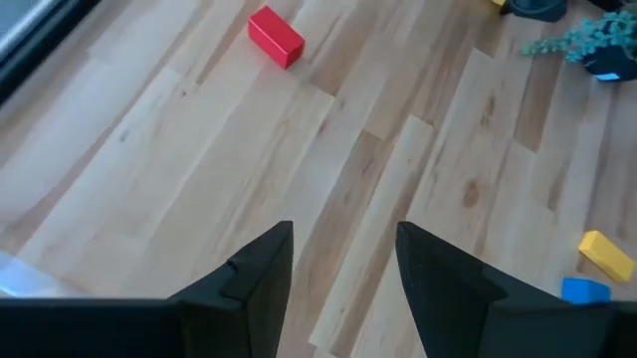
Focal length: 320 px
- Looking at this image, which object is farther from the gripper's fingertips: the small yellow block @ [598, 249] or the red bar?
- The small yellow block.
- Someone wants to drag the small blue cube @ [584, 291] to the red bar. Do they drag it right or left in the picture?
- Left.
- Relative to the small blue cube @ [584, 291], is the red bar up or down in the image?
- Up.
